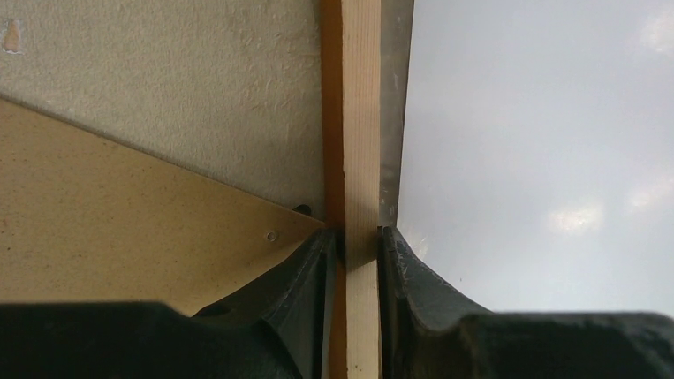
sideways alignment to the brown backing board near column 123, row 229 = 77 millimetres left
